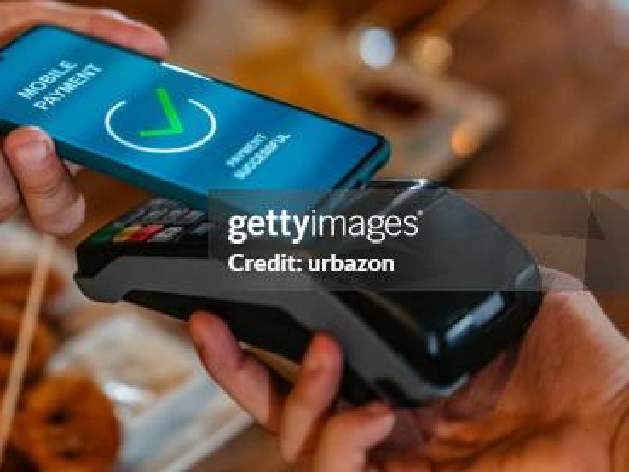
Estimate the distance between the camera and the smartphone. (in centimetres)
68.4
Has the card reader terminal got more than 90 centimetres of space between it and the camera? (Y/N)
N
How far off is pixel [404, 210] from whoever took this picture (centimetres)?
65.9
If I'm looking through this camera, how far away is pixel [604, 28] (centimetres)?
110.6
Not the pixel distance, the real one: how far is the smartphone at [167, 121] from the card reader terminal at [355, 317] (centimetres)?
10.1
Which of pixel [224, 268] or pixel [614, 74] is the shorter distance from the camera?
pixel [224, 268]
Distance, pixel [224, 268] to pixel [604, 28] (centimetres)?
51.7
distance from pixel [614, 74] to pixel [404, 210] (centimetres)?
44.7
